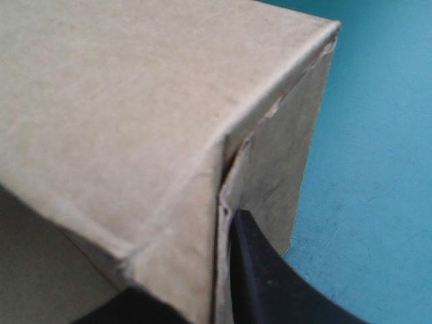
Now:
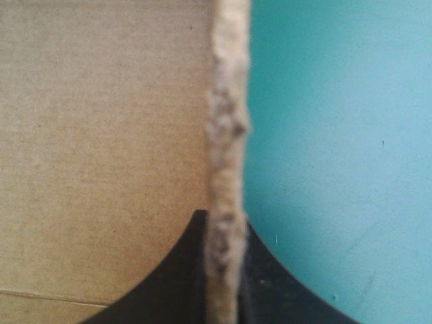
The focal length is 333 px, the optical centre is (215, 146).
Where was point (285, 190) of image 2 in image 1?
[385, 179]
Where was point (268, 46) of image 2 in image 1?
[348, 19]
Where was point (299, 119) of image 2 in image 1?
[396, 97]
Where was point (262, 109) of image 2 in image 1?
[344, 81]
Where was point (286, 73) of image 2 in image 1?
[373, 47]
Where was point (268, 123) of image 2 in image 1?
[352, 97]
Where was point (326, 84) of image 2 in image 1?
[428, 64]
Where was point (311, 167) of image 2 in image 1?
[422, 154]
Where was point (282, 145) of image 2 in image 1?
[375, 124]
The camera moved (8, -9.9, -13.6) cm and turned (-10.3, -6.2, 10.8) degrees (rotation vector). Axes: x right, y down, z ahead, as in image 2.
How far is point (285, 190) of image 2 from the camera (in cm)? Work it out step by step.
In image 1: (385, 179)
Lens distortion: small
Without the rotation = (385, 179) rotated by (10.3, 6.2, -10.8) degrees = (432, 81)
Disparity in x = 432 - 285 = 147 px
Pixels from centre = 432 - 215 = 217 px
Depth = (focal length * move right - pixels from centre * move ahead) / disparity = (333 * 8 - 217 * (-13.6)) / 147 = (2664 - (-2951.2)) / 147 = 5615.2 / 147 = 38.2 cm
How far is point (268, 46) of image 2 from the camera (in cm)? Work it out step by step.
In image 1: (348, 19)
Lens distortion: small
Without the rotation = (348, 19) rotated by (10.3, 6.2, -10.8) degrees = (371, -95)
Disparity in y = -95 - 46 = -141 px
Pixels from centre = -95 - 146 = -241 px
Depth = (focal length * move down - pixels from centre * move ahead) / disparity = (333 * (-9.9) - (-241) * (-13.6)) / (-141) = (-3296.7 - 3277.6) / (-141) = -6574.3 / (-141) = 46.6 cm
